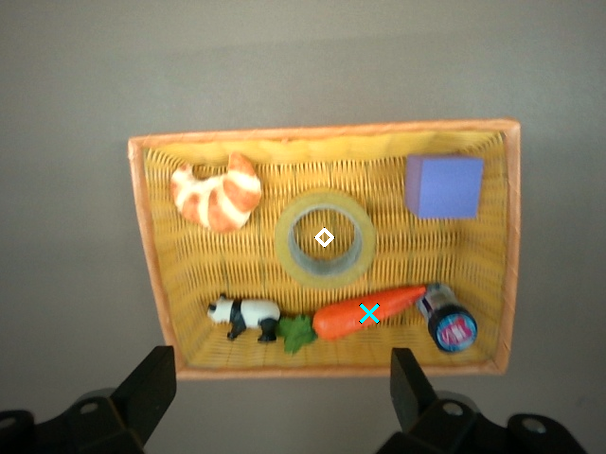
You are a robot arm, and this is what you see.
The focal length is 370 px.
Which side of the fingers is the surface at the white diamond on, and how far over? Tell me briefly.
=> Just about 32 mm right.
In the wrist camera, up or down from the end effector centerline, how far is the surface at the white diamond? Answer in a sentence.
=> That's 29 mm up, gripper frame.
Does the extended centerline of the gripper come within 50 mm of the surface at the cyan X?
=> No.
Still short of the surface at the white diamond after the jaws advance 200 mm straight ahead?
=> Yes.
